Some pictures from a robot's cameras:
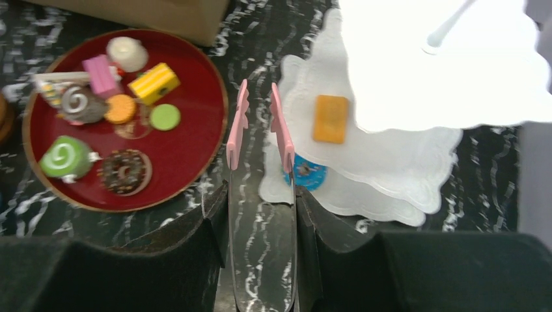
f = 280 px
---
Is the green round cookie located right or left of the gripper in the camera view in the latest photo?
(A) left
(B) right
A
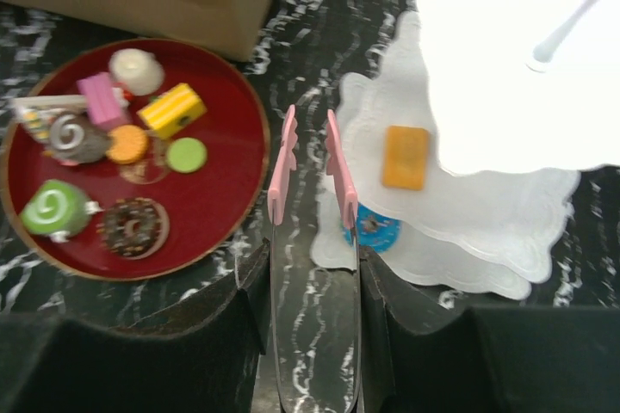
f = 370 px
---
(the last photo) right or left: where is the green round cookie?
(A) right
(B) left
B
